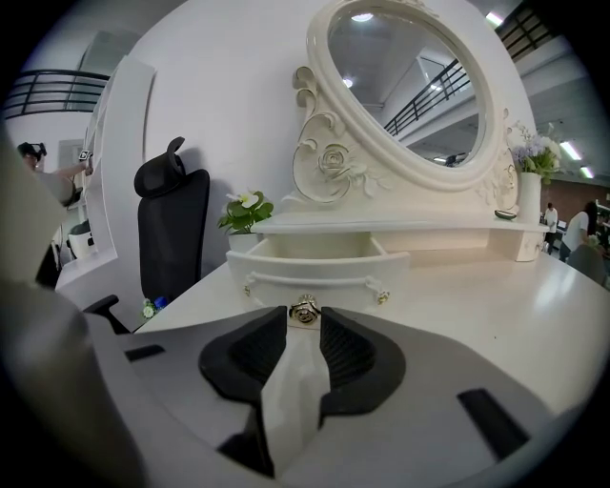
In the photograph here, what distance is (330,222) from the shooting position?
171 mm

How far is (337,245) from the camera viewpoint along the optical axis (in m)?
0.185

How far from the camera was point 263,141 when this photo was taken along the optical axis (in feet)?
1.142

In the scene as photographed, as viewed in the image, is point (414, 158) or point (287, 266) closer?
point (287, 266)

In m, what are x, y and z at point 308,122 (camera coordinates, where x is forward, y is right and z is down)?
(0.239, 0.007, -0.230)

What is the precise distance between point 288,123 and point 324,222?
1.079 feet

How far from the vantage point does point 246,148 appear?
363mm

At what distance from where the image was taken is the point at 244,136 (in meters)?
0.353

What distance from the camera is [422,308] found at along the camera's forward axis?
0.434 feet

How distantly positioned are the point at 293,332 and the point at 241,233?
18.4 cm

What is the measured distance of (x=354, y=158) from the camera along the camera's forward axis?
9.87 inches

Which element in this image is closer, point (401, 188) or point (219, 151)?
point (401, 188)

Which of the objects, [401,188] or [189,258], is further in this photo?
[189,258]

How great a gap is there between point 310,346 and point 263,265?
8.5 centimetres

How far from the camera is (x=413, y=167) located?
22.5cm

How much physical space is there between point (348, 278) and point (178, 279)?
1.593 ft

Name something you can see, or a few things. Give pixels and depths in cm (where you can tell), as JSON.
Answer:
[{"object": "drawer", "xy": [314, 271], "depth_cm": 11.2}, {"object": "oval mirror", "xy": [409, 86]}]

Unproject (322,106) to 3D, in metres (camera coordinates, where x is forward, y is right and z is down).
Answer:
(0.224, 0.035, -0.262)
